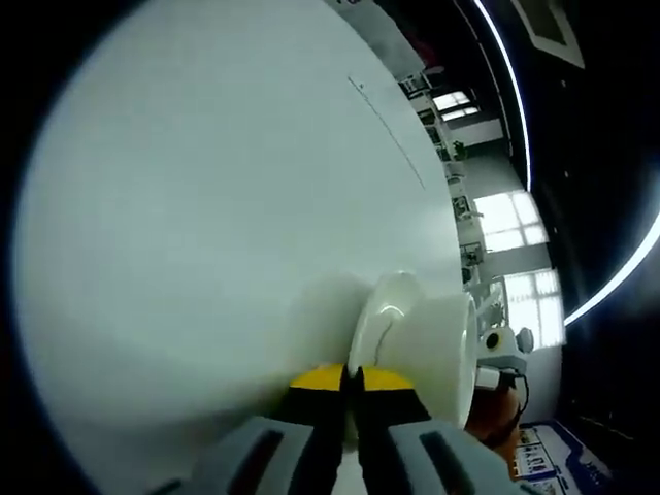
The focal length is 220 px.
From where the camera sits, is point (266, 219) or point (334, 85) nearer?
point (266, 219)

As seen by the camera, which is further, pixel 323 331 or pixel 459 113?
pixel 459 113

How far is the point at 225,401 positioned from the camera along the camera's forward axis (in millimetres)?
75

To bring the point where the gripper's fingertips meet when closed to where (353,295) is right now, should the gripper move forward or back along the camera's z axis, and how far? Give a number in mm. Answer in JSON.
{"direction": "forward", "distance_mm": 41}

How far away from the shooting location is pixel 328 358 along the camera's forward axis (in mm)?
133

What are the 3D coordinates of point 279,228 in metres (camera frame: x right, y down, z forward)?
(-0.037, -0.021, 0.120)

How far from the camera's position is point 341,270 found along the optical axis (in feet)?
0.522

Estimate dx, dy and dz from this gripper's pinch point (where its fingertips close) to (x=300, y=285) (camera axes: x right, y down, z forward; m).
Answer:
(-0.023, -0.039, 0.001)

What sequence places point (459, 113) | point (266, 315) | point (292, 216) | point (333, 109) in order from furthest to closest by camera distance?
point (459, 113) > point (333, 109) > point (292, 216) > point (266, 315)

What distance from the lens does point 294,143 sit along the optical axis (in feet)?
0.450

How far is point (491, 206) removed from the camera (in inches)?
175.38

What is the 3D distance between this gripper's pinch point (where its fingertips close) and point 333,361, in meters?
0.019

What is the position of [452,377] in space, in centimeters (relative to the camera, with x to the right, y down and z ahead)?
(5.9, 6.1, 9.7)

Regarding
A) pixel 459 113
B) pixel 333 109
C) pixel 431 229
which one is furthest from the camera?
pixel 459 113

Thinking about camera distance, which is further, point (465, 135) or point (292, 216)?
point (465, 135)

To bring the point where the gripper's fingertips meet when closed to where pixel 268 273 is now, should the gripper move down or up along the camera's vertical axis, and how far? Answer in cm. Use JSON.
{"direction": "up", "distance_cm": 4.6}

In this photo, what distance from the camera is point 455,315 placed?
119mm

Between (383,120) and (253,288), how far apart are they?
36.3cm

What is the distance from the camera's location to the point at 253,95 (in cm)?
10.9

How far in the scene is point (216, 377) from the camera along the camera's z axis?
75mm

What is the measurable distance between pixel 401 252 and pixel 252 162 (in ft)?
0.643

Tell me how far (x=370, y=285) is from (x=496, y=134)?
23.152 ft

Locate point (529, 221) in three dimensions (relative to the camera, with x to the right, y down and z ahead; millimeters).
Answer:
(4436, -1078, 3748)

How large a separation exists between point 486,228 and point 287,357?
5693 mm

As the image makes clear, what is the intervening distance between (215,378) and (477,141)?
279.21 inches

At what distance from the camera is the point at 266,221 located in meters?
0.113
